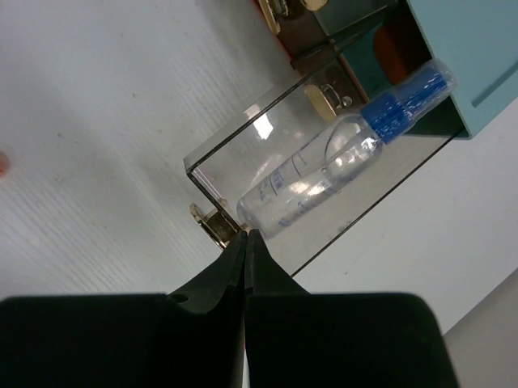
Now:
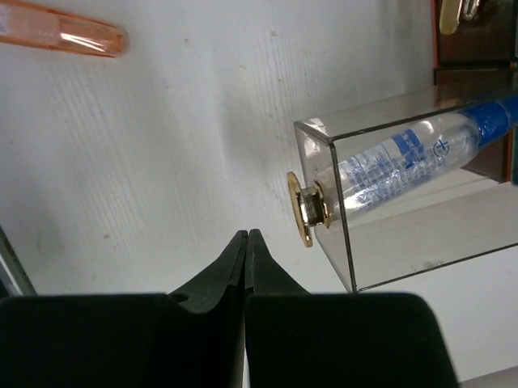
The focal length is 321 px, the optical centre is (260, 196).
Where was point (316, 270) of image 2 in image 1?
hidden
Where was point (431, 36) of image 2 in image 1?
[274, 38]
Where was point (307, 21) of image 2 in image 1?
[159, 72]
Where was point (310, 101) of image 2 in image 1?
[196, 136]
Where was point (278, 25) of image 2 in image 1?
[134, 87]
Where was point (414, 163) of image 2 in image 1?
moved
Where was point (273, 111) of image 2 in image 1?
[167, 159]
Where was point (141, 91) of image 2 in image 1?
[39, 195]
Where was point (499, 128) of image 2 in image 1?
moved
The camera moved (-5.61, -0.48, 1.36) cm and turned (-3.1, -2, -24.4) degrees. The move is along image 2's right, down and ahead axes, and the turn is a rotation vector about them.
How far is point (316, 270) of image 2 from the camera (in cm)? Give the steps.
In image 1: hidden, so can't triangulate
Estimated depth ≈ 31.4 cm
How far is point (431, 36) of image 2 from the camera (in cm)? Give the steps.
In image 1: (274, 38)
Lens distortion: small
With the camera's turn undone = (274, 38) rotated by (3.1, 2, 24.4) degrees = (355, 39)
Parallax in x = 355 - 431 = -76 px
Pixels from centre = 355 - 260 = 95 px
Depth = (focal length · move right - pixels from centre · move ahead) / parallax = (321 · (-5.61) - 95 · 1.36) / (-76) = (-1800.81 - 129.2) / (-76) = -1930.01 / (-76) = 25.4 cm
